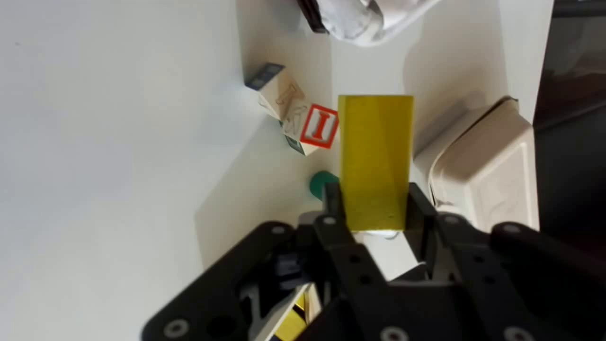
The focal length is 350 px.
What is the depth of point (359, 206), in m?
0.150
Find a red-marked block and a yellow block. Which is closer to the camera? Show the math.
Red-marked block: pixel (310, 123), depth: about 25.5 cm
Yellow block: pixel (376, 146), depth: about 14.5 cm
Depths: 14.5 < 25.5
Closer: yellow block
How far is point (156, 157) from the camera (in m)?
0.269
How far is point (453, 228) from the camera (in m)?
0.122
